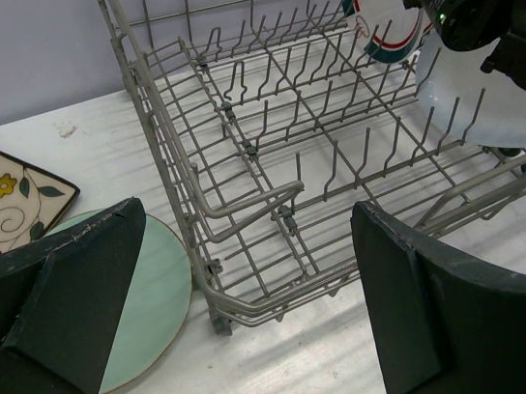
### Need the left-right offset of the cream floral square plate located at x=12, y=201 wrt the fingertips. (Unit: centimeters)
Left by 30.8 centimeters.

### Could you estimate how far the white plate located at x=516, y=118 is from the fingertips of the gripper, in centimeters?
Approximately 44.7 centimeters.

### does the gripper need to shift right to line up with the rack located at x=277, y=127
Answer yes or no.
Yes.

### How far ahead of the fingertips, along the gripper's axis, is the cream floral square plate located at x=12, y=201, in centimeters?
Approximately 18.2 centimeters.

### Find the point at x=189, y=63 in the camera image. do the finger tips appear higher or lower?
Lower.

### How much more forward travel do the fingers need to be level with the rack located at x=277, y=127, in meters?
Approximately 0.317 meters.

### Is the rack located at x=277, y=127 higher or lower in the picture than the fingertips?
Higher.

